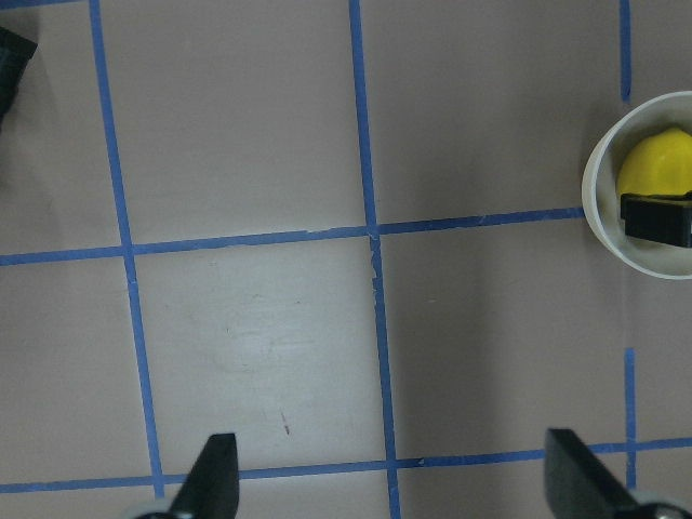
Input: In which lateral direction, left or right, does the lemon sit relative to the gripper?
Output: right
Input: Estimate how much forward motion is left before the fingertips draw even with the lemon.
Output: 10.7 inches
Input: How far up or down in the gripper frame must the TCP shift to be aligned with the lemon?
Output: 4.2 inches up
